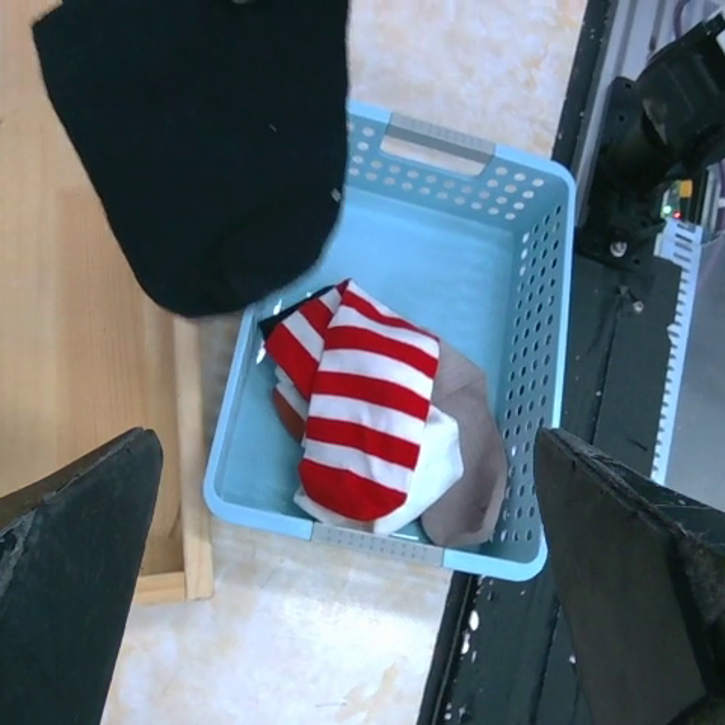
In the camera's image, would moving the Santa sock at (x=375, y=363) straight to the left head it toward the black sock at (x=194, y=83)?
1: no
2: yes
Answer: 2: yes
Suppose someone stood far beyond both objects, looking straight back toward the camera. Which would be farther from them, the black sock at (x=194, y=83) or the Santa sock at (x=375, y=363)?
1: the black sock
2: the Santa sock
Answer: 1: the black sock
Assuming identical actual sizes, which would cover fewer pixels: the Santa sock at (x=375, y=363) or the black sock at (x=194, y=83)?
1: the black sock
2: the Santa sock
Answer: 2: the Santa sock
If a laser dot intended for the black sock at (x=194, y=83) fell on the Santa sock at (x=375, y=363), would the dot be off to the left or right of where it should be?
1: left
2: right
Answer: 2: right
